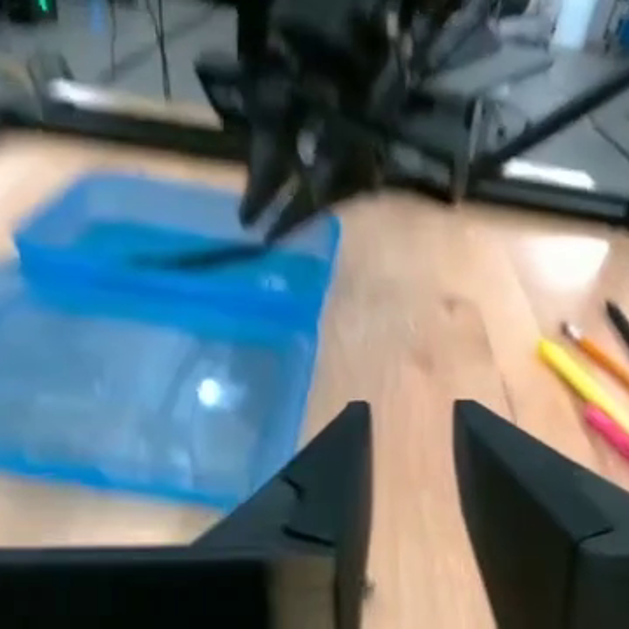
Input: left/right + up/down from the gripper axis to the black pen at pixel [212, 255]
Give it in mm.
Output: Move the gripper 124 mm to the left and 49 mm down.
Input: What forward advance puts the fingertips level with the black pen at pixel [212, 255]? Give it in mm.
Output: 343 mm from the fingertips.
